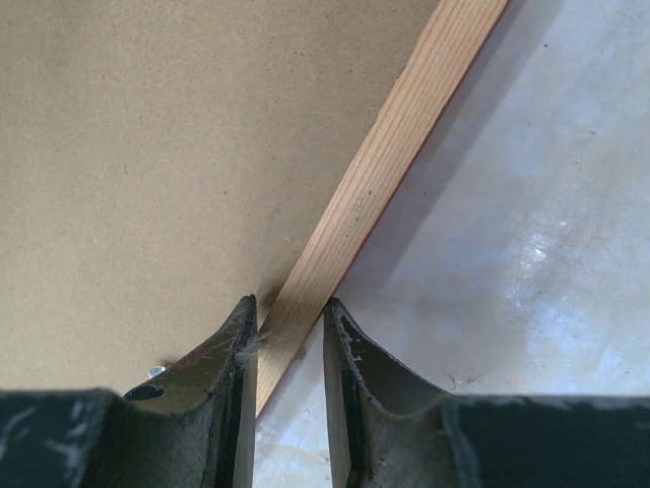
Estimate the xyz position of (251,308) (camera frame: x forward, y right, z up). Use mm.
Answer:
(131, -22, -19)

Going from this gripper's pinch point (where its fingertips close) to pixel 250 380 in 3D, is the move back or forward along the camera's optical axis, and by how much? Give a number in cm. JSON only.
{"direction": "back", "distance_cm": 4.4}

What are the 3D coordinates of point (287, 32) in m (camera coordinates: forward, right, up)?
(0.128, -0.011, 0.062)

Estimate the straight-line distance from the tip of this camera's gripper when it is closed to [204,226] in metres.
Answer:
0.04

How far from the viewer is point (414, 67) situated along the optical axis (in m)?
0.12

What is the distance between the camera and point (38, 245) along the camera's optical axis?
0.18 m

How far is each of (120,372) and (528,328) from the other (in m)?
0.16

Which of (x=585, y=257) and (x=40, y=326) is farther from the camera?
(x=40, y=326)

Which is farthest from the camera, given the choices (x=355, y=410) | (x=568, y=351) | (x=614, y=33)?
(x=568, y=351)

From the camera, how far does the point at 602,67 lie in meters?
0.12

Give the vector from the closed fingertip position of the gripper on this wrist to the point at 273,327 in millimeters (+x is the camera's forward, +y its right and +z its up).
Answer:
(2, -8, -7)

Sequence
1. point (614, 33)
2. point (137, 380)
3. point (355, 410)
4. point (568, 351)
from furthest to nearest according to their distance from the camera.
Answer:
point (137, 380)
point (568, 351)
point (614, 33)
point (355, 410)

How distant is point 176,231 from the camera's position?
15.7cm

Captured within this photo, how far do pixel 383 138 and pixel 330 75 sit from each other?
0.03 m

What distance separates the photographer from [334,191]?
0.14 metres

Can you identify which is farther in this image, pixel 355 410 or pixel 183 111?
pixel 183 111

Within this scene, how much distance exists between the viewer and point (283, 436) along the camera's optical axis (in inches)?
6.89

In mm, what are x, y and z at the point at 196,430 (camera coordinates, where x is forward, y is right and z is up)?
(53, -16, -23)

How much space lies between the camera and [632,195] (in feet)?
0.39

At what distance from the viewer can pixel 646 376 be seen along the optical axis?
0.426 ft

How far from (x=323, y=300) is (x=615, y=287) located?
0.09m

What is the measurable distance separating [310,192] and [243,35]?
5.2 cm

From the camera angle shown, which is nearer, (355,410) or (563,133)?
(355,410)

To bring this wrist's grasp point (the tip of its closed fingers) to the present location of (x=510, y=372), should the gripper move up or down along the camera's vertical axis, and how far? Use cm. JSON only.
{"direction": "down", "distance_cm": 1.9}

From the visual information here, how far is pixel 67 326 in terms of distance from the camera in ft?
0.61

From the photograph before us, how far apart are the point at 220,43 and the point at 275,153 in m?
0.04
